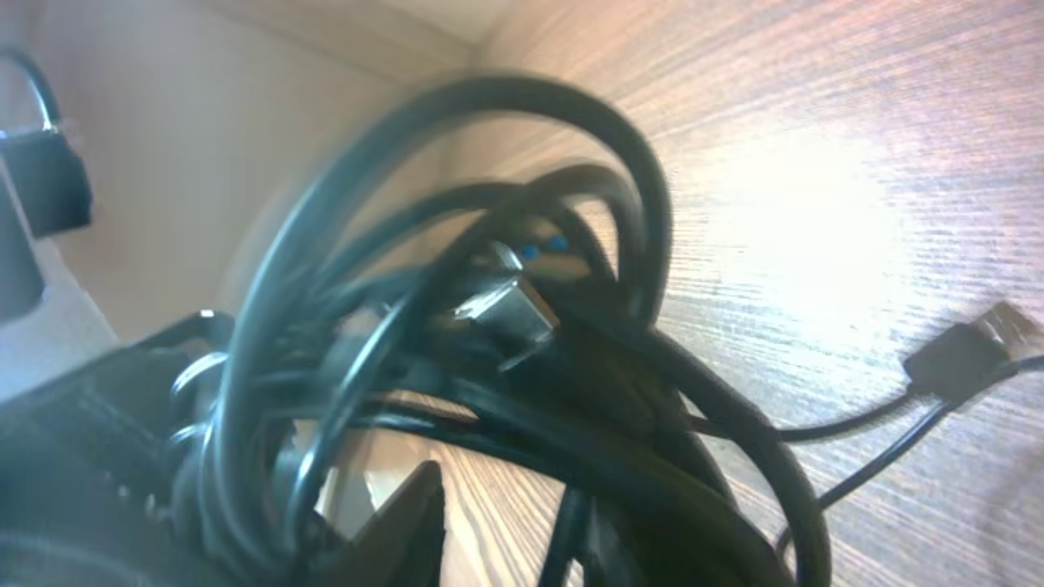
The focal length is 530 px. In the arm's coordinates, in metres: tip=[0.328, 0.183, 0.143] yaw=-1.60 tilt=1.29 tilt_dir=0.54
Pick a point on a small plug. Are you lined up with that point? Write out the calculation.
Small plug: at (979, 346)
Where the gripper would land, going straight down: (515, 486)
Error right in the picture: about 0.022 m
Error up in the picture: about 0.053 m
Picture right, in the arm's axes = (cos(yaw), sin(yaw)) = (cos(-1.60), sin(-1.60)) = (-0.029, -1.000)
Picture up, in the arm's axes = (-sin(yaw), cos(yaw)) = (1.000, -0.029)
Move = error right * picture right + error up * picture up = 0.022 * (-0.029, -1.000) + 0.053 * (1.000, -0.029) = (0.052, -0.024) m
Goal = tip + move = (0.328, 0.183) + (0.052, -0.024) = (0.380, 0.159) m
Distance to move = sqrt(0.052^2 + (-0.024)^2) = 0.057 m
Lined up (within 0.02 m)? 0.057 >= 0.02, so no
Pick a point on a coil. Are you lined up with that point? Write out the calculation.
Coil: at (490, 328)
Where the gripper would land, going straight down: (515, 486)
Error right in the picture: about 0.020 m (as if seen from straight overhead; perspective puts the point's pixel left of the landing spot)
Error up in the picture: about 0.019 m
Picture right, in the arm's axes = (cos(yaw), sin(yaw)) = (cos(-1.60), sin(-1.60)) = (-0.029, -1.000)
Picture up, in the arm's axes = (-sin(yaw), cos(yaw)) = (1.000, -0.029)
Move = error right * picture right + error up * picture up = 0.020 * (-0.029, -1.000) + 0.019 * (1.000, -0.029) = (0.018, -0.021) m
Goal = tip + move = (0.328, 0.183) + (0.018, -0.021) = (0.346, 0.162) m
Distance to move = sqrt(0.018^2 + (-0.021)^2) = 0.028 m
Lined up (within 0.02 m)? 0.028 >= 0.02, so no
